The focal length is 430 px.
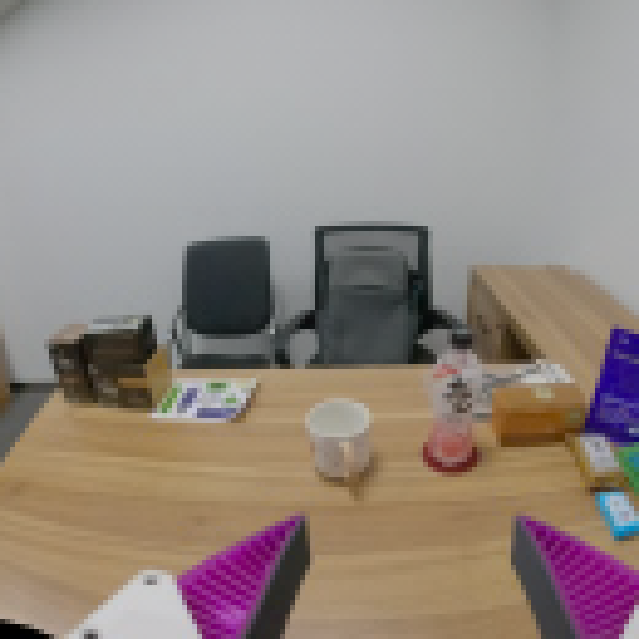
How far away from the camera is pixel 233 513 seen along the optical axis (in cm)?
54.3

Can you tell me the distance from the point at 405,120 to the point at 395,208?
1.305 ft

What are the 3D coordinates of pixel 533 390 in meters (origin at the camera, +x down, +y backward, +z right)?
(0.113, -0.629, 0.343)

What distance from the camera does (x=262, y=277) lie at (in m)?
1.681

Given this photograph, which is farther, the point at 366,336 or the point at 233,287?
the point at 233,287

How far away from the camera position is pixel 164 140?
1742 millimetres

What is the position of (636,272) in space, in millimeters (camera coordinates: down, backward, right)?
(-181, -1113, 1006)

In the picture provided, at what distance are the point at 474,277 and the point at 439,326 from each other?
238 millimetres

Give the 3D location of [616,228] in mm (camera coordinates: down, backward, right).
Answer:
(-348, -1208, 1001)

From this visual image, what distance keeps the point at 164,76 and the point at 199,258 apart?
0.896 meters

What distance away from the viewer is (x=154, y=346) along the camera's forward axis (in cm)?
79.6

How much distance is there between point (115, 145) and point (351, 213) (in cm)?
120.0

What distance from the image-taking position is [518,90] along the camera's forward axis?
156.6 centimetres

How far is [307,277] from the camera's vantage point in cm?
196.3

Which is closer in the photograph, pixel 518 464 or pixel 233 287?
pixel 518 464

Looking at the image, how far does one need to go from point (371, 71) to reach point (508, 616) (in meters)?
1.861

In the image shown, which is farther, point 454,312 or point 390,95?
point 454,312

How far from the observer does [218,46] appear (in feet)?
5.157

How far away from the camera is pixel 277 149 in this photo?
5.743ft

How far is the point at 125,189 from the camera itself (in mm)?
1829

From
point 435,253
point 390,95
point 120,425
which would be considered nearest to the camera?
point 120,425

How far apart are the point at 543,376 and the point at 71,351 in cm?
97.8

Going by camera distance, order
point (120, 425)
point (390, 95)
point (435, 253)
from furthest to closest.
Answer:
point (435, 253), point (390, 95), point (120, 425)
